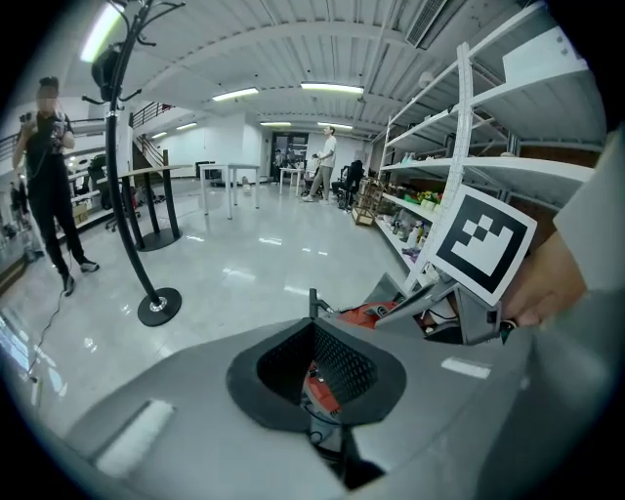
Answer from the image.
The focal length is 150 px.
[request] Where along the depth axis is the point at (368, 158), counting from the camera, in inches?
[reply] I'd say 218.8 inches.
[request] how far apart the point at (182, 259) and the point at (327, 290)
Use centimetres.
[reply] It's about 120.3 centimetres.
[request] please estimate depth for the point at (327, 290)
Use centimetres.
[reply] 96.8 centimetres from the camera.
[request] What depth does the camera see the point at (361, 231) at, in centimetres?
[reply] Approximately 211.1 centimetres.
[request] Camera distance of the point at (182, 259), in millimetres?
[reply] Close to 1000 millimetres.
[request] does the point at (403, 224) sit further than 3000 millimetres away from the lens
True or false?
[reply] false
